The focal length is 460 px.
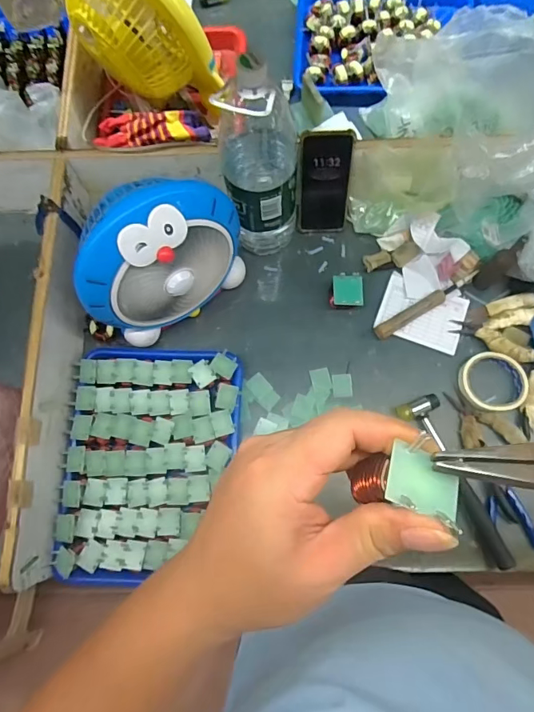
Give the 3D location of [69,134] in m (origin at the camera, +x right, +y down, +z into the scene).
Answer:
(-0.313, -0.351, 0.725)

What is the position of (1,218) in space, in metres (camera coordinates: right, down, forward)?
(-0.465, -0.240, 0.798)

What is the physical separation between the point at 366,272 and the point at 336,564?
0.614 m

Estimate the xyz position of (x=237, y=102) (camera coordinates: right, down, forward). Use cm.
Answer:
(-3.3, -28.0, 50.3)

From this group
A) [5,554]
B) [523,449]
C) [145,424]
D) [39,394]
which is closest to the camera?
[523,449]

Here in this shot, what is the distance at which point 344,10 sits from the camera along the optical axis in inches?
34.46

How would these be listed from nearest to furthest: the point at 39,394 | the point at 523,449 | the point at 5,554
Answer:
the point at 523,449 → the point at 5,554 → the point at 39,394

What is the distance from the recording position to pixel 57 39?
0.851m

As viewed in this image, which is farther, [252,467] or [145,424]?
[145,424]

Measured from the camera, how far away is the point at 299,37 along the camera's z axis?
0.881 metres

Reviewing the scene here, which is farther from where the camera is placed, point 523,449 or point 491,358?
point 491,358

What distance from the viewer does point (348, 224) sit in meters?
0.782

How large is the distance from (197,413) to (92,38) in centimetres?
57.5

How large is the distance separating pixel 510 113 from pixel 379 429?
2.531 feet

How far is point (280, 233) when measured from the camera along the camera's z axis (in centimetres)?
78.2

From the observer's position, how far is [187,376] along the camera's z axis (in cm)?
68.4

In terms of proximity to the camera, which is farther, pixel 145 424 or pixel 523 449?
pixel 145 424

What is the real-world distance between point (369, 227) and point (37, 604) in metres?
1.298

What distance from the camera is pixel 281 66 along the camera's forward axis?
2.944 feet

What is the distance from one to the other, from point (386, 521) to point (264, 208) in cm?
52.4

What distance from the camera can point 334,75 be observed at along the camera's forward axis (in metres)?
0.840

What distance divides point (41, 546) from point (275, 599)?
0.524 metres

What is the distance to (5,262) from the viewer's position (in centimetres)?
79.5
